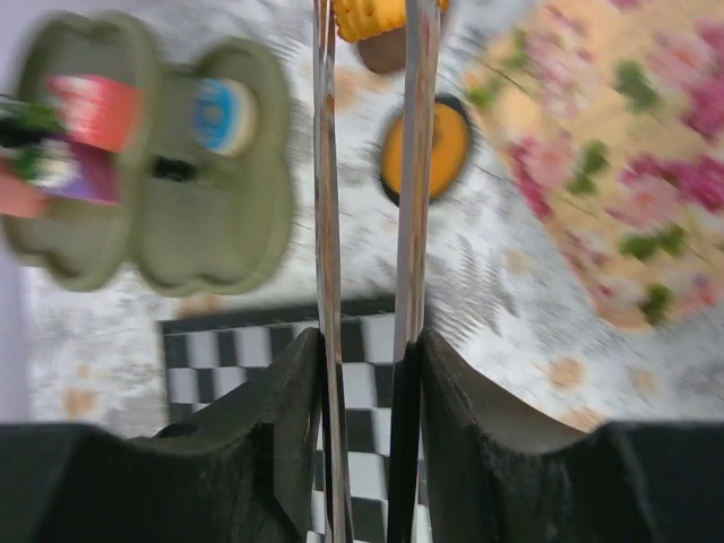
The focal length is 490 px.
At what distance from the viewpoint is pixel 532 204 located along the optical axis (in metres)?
0.33

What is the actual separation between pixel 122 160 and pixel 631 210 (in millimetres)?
339

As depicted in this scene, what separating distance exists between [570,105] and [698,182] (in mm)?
90

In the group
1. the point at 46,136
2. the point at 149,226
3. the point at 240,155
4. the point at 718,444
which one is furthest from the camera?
the point at 149,226

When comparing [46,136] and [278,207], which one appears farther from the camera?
[278,207]

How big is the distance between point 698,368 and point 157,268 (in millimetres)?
502

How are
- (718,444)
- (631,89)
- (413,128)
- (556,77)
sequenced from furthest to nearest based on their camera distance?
(556,77)
(631,89)
(413,128)
(718,444)

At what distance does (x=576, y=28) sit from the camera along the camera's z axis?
31.2cm

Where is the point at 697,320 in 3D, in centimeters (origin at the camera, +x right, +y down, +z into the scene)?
(19.8, 2.9, 28.1)

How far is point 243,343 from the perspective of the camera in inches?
17.95

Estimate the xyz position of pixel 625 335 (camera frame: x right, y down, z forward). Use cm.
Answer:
(16.5, 4.0, 30.1)

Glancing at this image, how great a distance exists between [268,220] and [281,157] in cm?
5.8

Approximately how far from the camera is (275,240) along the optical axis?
44.0 cm

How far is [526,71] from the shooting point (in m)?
0.33

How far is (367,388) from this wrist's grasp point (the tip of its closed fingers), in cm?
24.3

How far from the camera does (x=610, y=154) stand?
302mm

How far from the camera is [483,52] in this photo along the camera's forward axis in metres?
0.35

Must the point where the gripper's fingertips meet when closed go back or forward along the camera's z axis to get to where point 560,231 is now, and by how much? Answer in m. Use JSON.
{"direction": "forward", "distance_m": 0.169}

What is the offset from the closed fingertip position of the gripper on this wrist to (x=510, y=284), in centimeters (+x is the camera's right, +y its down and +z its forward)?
(10.2, -1.1, 19.2)

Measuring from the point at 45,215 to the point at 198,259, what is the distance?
13.9cm

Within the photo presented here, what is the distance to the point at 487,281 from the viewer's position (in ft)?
1.15

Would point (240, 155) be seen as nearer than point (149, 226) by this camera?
Yes

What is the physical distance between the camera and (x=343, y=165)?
1.375 feet

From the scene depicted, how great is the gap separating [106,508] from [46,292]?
0.80 m

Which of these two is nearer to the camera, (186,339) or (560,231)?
(560,231)

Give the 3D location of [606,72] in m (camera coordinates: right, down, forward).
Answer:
(0.154, -0.125, 0.303)

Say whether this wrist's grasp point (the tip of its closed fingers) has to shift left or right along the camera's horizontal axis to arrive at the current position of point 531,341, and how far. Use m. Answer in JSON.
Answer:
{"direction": "right", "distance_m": 0.114}
